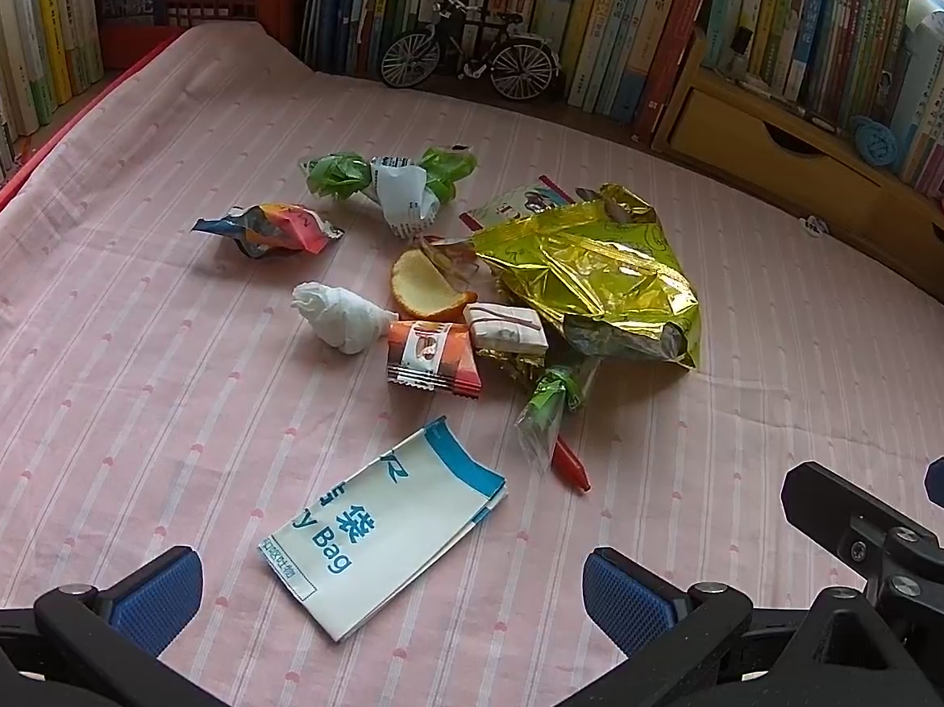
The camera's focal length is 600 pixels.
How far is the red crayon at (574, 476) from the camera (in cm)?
32.7
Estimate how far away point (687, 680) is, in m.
0.068
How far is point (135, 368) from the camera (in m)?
0.327
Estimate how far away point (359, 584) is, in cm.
27.9
